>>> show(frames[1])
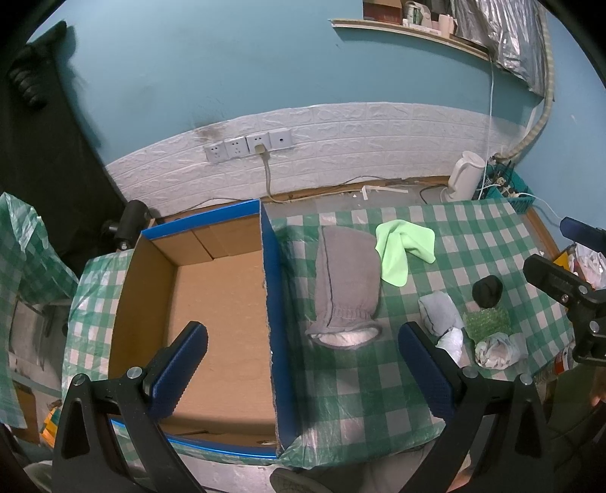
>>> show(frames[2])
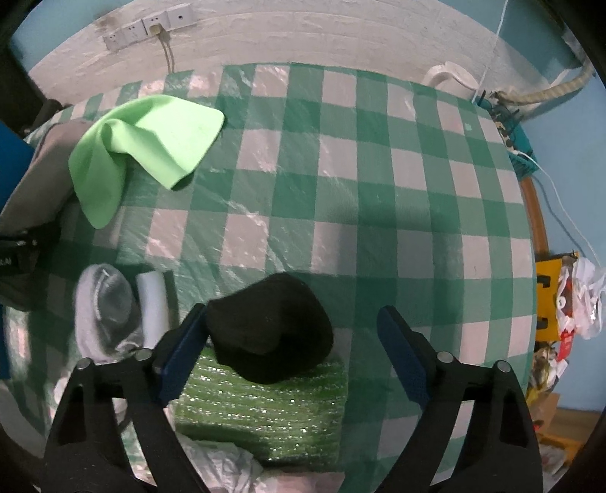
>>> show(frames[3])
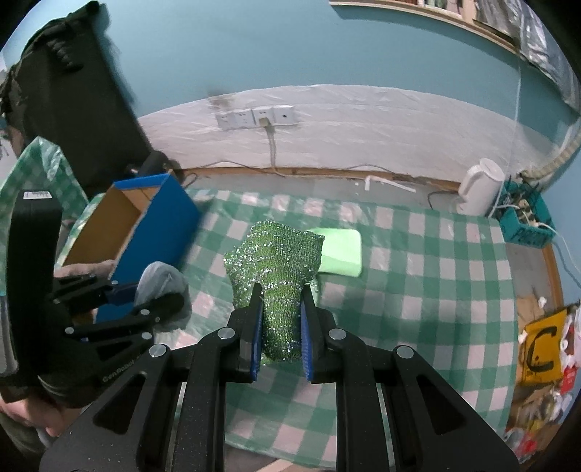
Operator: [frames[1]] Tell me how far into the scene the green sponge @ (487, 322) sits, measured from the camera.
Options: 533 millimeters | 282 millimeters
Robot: 282 millimeters
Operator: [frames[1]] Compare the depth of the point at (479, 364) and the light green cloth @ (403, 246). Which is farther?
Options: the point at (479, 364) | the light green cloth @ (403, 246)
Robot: the light green cloth @ (403, 246)
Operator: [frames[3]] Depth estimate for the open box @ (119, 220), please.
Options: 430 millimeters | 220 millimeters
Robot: 430 millimeters
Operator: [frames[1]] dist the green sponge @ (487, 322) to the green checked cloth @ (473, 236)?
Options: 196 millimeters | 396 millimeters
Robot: 196 millimeters
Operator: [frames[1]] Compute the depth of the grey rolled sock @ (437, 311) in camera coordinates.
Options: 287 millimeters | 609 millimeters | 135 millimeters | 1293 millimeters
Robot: 287 millimeters
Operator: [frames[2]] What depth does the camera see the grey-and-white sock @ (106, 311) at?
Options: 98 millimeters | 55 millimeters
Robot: 98 millimeters
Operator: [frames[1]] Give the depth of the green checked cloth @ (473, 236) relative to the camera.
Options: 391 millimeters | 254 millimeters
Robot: 391 millimeters
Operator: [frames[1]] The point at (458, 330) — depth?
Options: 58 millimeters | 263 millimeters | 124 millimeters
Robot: 263 millimeters
